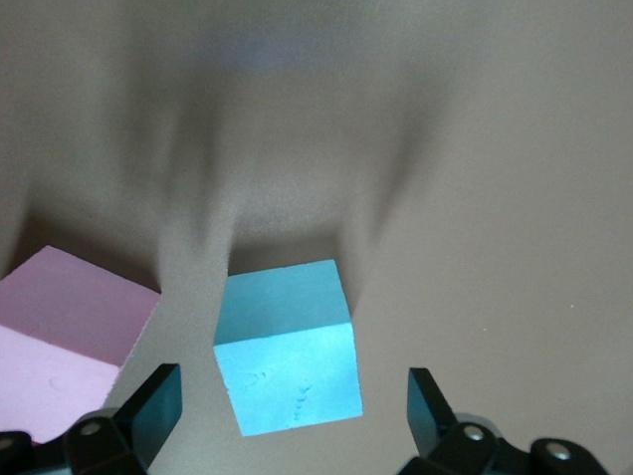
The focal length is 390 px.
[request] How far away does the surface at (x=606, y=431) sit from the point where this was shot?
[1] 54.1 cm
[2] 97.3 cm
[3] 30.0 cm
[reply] 3
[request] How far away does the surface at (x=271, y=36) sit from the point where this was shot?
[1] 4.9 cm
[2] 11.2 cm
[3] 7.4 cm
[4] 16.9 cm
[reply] 4
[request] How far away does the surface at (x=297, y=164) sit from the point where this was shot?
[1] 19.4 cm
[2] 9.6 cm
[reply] 1
